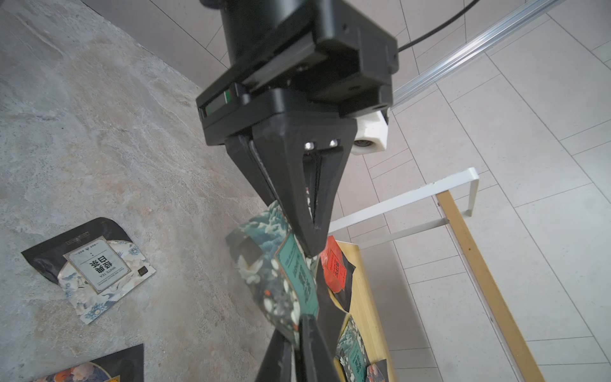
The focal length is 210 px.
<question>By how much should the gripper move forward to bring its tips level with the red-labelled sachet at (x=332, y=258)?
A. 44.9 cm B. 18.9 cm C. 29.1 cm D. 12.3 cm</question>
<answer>B. 18.9 cm</answer>
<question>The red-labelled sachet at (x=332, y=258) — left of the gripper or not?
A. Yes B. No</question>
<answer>B. No</answer>
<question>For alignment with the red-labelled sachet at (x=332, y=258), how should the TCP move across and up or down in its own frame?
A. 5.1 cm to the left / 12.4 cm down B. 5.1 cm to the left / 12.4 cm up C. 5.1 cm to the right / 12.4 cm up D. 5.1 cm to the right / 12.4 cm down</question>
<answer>D. 5.1 cm to the right / 12.4 cm down</answer>
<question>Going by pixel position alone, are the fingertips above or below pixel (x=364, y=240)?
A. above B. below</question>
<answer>B. below</answer>
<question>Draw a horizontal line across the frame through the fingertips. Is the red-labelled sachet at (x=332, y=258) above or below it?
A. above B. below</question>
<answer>A. above</answer>
